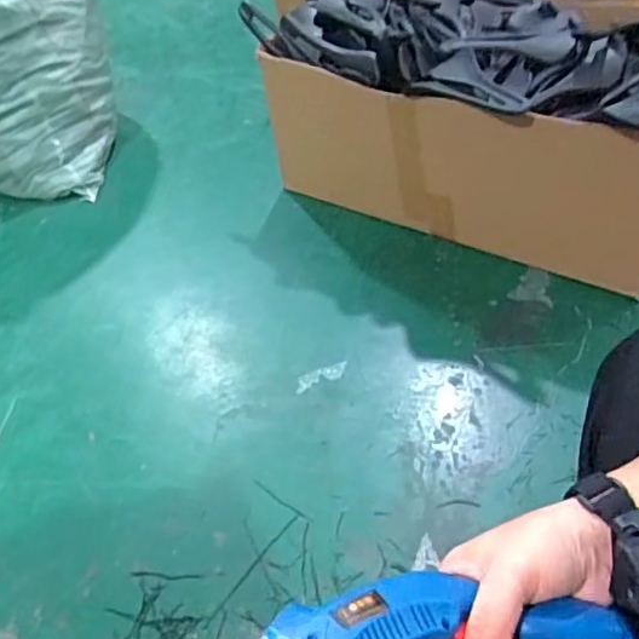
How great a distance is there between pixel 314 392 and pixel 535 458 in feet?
1.149

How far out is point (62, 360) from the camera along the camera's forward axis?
1231 mm

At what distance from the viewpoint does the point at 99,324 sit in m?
1.300

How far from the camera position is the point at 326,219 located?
1.383 m

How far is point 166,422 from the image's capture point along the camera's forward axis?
108.1 cm

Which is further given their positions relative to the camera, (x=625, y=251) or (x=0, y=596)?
(x=625, y=251)

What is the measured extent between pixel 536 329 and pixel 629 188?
0.269m

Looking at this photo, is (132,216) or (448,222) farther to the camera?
(132,216)

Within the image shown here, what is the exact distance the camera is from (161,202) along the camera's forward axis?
154.3 centimetres

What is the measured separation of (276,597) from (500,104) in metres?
0.754

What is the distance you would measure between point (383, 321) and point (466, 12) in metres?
0.674

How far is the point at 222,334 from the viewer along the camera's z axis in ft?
3.932

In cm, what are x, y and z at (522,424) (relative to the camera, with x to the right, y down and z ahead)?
(30.0, 15.4, 100.4)

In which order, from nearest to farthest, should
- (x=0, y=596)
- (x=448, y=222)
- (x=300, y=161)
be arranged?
(x=0, y=596)
(x=448, y=222)
(x=300, y=161)

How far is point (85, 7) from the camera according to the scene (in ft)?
5.032

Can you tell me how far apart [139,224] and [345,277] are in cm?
50.3

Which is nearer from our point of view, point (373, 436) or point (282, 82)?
point (373, 436)

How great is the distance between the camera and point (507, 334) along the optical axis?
3.705 feet

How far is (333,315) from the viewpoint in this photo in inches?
47.98

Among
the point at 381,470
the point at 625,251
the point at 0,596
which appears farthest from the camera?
the point at 625,251

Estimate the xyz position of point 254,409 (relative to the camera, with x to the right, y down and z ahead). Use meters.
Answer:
(-0.100, 0.139, 1.073)

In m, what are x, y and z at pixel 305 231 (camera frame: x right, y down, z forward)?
(-0.028, -0.178, 1.373)

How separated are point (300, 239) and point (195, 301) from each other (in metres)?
0.247
